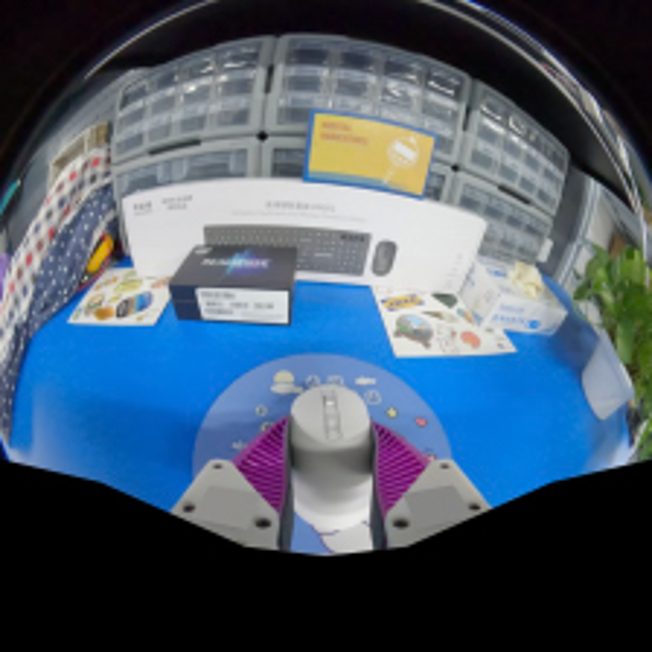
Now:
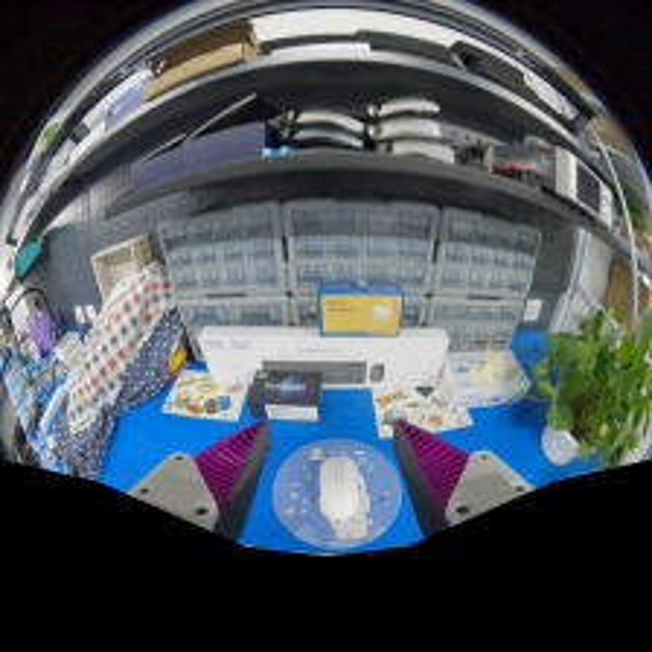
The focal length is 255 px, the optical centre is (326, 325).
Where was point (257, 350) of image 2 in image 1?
[200, 210]
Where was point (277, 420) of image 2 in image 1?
[218, 322]
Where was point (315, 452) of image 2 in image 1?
[283, 378]
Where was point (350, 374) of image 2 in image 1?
[343, 254]
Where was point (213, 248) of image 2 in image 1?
[175, 90]
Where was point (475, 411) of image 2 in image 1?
[513, 336]
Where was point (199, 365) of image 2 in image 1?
[126, 261]
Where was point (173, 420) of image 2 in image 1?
[77, 332]
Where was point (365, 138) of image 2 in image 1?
out of view
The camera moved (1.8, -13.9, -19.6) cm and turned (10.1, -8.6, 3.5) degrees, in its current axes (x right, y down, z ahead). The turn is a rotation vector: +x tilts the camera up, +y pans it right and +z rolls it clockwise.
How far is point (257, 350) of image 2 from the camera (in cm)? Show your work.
Match in image 1: (200, 210)
Lens distortion: too large to triangulate
Depth by eye ≈ 51.0 cm
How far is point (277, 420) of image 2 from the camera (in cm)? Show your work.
Match in image 1: (218, 322)
Lens distortion: too large to triangulate
Depth by eye ≈ 48.6 cm
